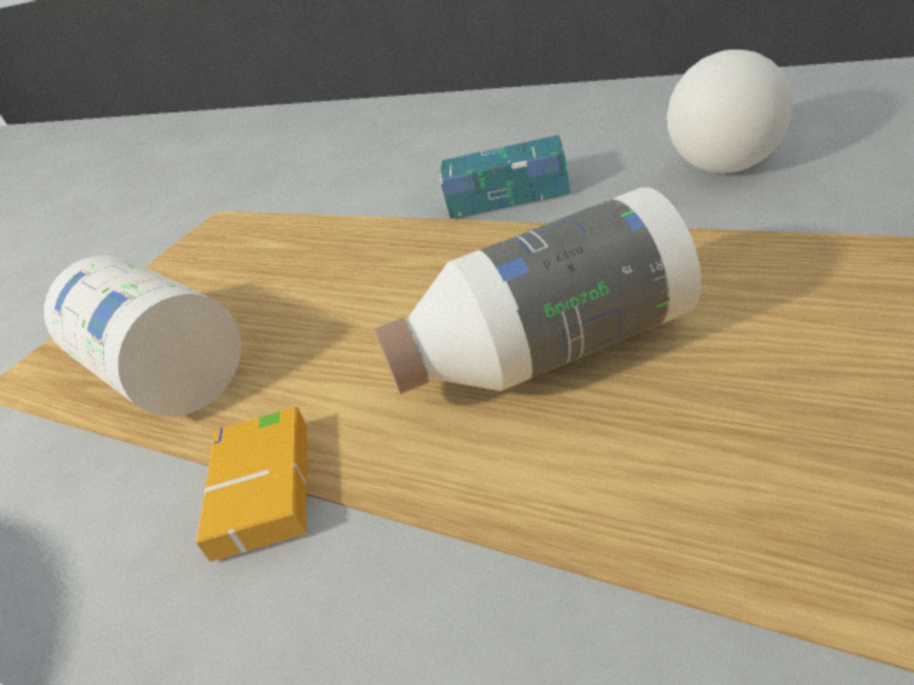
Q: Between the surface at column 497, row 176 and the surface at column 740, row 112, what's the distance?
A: 5 in
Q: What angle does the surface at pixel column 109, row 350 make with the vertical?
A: 37°
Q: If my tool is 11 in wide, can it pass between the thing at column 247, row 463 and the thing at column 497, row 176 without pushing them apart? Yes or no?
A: No
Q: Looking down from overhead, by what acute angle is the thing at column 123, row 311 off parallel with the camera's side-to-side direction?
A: 42°
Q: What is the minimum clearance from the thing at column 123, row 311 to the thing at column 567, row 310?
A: 3 in
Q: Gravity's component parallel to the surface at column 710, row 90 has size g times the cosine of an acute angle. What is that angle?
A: 43°
